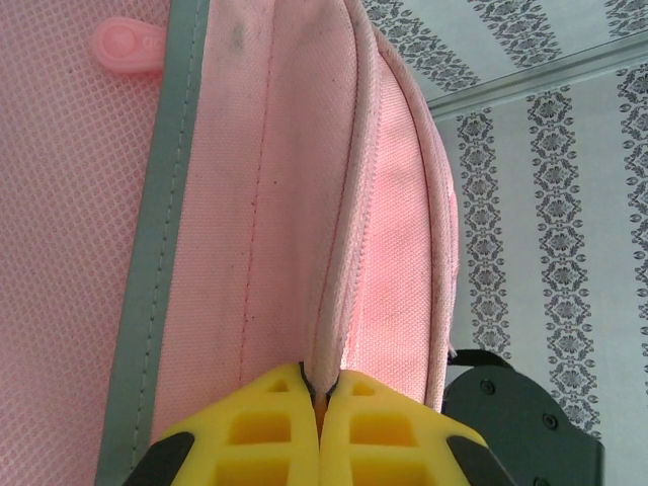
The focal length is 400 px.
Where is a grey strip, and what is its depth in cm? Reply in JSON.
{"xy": [134, 380], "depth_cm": 10.4}
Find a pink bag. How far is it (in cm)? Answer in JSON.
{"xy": [296, 217], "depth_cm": 10.6}
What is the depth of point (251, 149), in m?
0.12
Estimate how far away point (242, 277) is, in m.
0.11
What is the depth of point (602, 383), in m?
0.65
